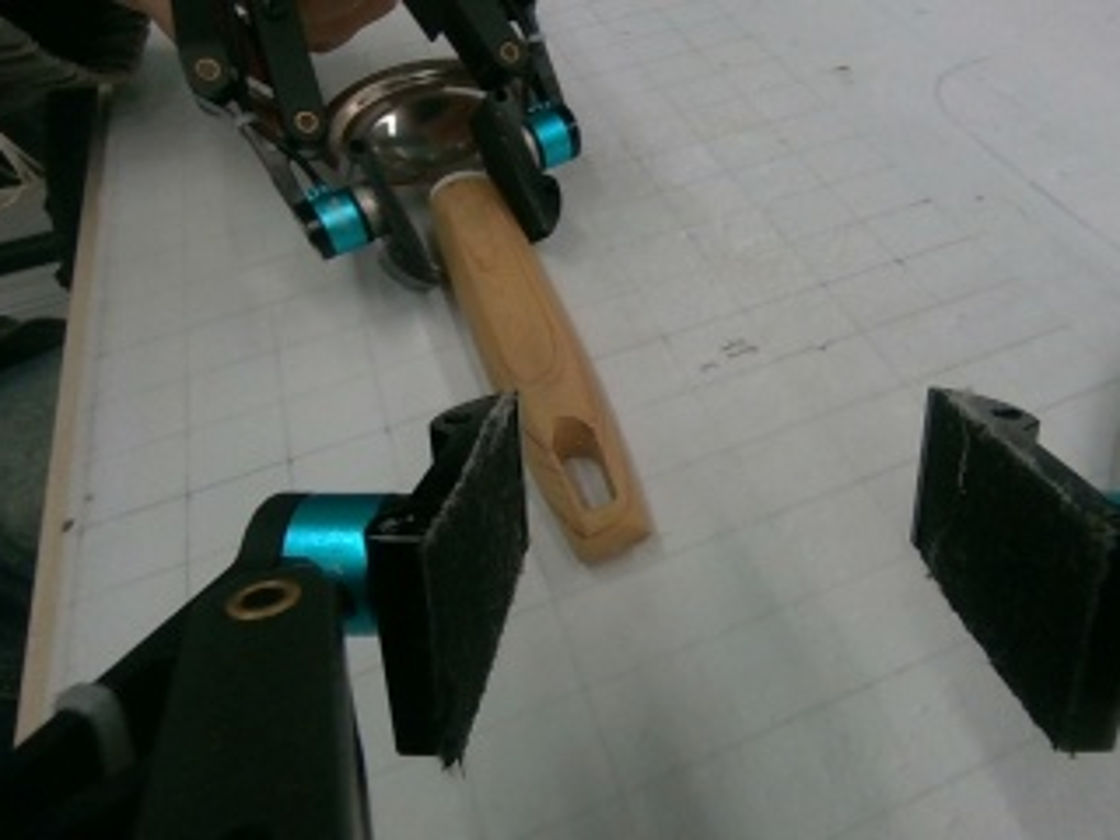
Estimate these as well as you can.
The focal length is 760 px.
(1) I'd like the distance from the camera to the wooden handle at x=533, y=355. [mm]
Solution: The range from the camera to the wooden handle at x=533, y=355 is 174 mm.
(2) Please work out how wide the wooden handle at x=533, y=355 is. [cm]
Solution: The true width of the wooden handle at x=533, y=355 is 2.2 cm.
